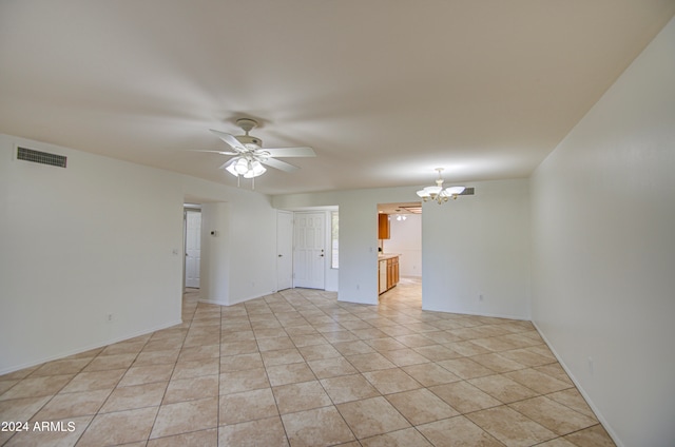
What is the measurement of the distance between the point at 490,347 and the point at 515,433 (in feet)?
6.05

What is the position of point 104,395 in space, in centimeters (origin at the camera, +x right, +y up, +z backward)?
(-210, -156, -262)

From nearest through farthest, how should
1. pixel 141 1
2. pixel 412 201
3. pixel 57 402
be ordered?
pixel 141 1
pixel 57 402
pixel 412 201

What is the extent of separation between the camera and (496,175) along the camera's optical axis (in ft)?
16.1

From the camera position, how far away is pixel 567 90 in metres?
2.05

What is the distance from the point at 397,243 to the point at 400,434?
9.15 metres

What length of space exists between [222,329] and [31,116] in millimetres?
3372

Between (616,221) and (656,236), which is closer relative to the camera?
(656,236)

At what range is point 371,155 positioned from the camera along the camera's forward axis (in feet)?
11.9

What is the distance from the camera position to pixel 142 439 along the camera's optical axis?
6.79 ft

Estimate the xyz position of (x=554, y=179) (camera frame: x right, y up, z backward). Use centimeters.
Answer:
(254, 51, -341)

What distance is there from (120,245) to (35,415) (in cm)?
220

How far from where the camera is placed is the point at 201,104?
2.26 m

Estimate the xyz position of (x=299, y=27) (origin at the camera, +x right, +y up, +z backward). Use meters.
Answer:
(-0.19, 0.98, -1.45)

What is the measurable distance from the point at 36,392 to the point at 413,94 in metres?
4.17

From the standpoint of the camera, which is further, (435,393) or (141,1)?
(435,393)

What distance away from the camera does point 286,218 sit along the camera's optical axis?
25.7ft

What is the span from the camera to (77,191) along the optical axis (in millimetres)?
3611

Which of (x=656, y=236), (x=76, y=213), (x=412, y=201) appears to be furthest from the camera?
(x=412, y=201)

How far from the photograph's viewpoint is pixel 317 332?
441cm

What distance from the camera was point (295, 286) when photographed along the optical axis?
319 inches

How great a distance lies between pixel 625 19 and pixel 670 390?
6.04 ft

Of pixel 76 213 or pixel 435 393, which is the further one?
pixel 76 213
